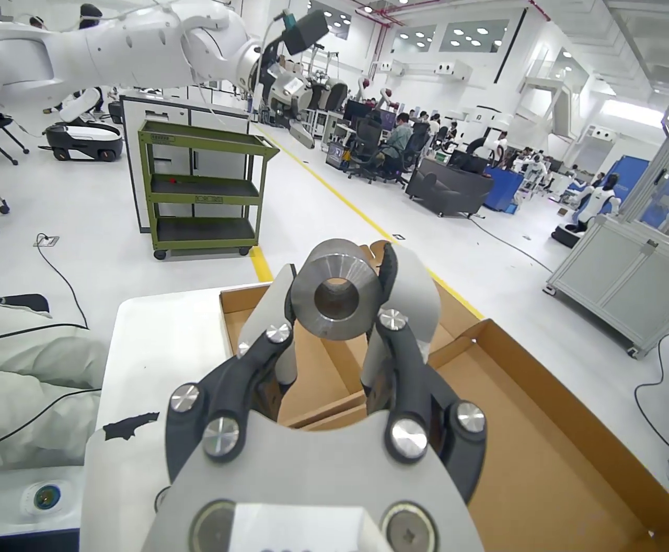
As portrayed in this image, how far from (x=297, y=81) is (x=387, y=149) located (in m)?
3.99

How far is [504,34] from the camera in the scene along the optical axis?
14.287 ft

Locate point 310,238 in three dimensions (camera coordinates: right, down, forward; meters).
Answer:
(-0.138, -0.219, 2.119)

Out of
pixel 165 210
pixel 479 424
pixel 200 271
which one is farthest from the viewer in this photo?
pixel 165 210

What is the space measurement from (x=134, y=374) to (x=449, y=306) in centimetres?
63.6

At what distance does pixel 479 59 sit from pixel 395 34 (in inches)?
94.99

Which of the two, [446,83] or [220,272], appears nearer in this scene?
[220,272]

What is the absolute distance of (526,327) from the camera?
5.937 feet

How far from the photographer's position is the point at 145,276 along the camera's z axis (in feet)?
4.72

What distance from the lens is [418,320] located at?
9.1 centimetres

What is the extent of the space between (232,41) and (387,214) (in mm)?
2796

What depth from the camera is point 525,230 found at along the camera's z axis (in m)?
3.66

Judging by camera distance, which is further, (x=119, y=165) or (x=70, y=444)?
(x=119, y=165)

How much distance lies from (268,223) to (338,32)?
6.46 metres

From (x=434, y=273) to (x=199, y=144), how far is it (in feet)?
6.39

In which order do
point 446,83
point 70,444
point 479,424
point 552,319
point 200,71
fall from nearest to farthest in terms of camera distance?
point 479,424 < point 200,71 < point 70,444 < point 552,319 < point 446,83

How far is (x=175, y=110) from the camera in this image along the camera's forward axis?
143.0cm

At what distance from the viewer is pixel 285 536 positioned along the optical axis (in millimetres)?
41

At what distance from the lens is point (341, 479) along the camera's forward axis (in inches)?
2.01

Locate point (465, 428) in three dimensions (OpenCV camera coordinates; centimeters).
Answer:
(3.7, 4.4, 6.3)

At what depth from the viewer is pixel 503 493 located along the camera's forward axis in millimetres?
287

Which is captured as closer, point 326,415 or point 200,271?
point 326,415

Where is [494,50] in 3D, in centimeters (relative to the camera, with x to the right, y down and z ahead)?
(336.8, -425.8, 457.9)
